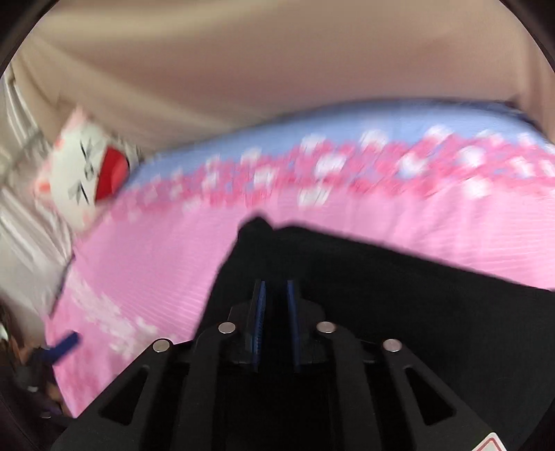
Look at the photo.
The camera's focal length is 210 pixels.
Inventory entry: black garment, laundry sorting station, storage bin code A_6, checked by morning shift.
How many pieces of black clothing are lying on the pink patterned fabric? One
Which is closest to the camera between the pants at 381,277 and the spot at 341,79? The pants at 381,277
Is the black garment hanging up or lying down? Lying down
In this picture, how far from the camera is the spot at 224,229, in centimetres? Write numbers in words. Twenty-seven centimetres
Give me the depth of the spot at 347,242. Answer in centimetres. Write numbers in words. Seventeen centimetres
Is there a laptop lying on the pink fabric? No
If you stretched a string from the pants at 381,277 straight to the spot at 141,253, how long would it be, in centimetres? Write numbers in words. Thirty-six centimetres
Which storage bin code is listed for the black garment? A_6
